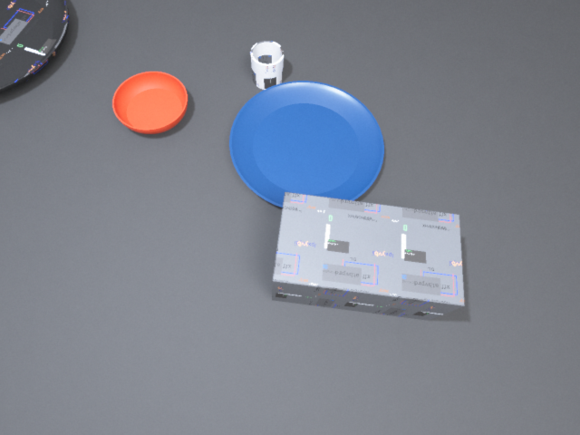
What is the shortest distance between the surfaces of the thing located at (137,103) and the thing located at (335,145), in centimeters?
6 centimeters

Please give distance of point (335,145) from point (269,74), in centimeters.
11 centimeters

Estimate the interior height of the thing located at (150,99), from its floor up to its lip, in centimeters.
2 centimeters

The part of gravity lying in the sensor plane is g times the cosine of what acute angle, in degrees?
67 degrees

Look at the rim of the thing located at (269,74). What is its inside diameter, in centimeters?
3 centimeters

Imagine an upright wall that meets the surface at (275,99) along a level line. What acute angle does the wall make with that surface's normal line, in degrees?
23 degrees

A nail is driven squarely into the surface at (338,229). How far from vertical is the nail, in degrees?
0 degrees

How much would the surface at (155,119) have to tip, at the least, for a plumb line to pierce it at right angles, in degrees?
0 degrees

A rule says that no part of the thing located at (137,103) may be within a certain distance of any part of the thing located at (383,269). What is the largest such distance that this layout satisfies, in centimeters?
16 centimeters

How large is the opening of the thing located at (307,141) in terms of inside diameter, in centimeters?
17 centimeters

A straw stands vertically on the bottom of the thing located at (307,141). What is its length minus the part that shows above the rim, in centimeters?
1 centimeter

